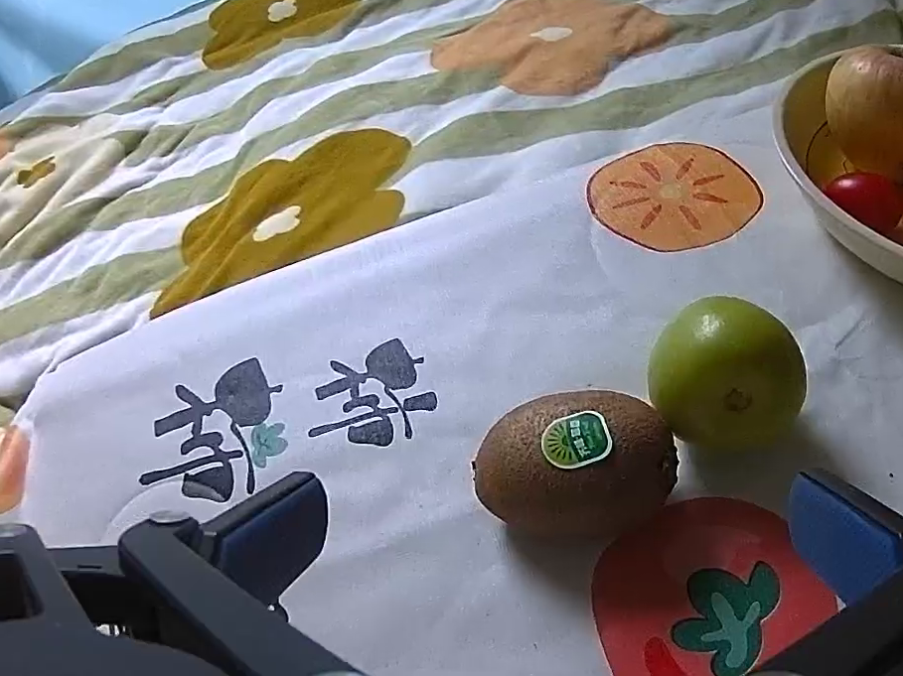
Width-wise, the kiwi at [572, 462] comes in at 0.046 m.
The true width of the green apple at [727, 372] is 0.053 m.
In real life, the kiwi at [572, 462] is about 0.065 m long.
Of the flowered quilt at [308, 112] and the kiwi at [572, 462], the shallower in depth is the kiwi.
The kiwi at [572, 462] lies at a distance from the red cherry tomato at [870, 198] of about 0.181 m.
